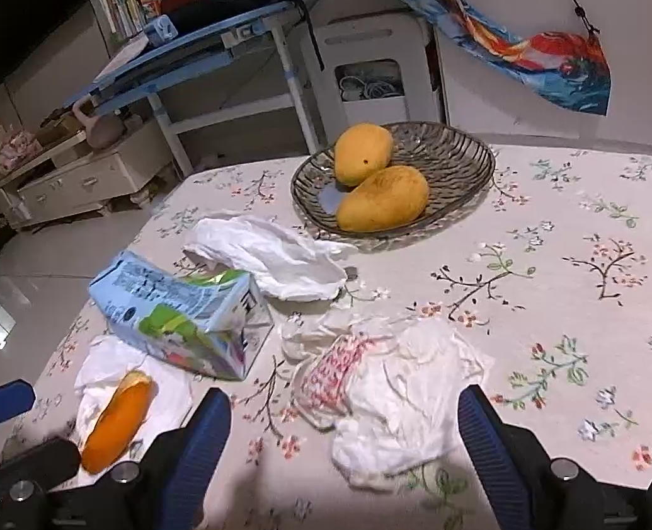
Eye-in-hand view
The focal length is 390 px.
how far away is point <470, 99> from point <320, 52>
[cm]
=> 44.0 centimeters
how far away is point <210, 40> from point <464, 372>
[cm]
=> 98.1 centimeters
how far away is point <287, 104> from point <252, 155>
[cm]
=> 36.3 centimeters
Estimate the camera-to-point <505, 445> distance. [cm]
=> 7.7 centimeters
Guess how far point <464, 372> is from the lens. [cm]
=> 15.0 centimeters
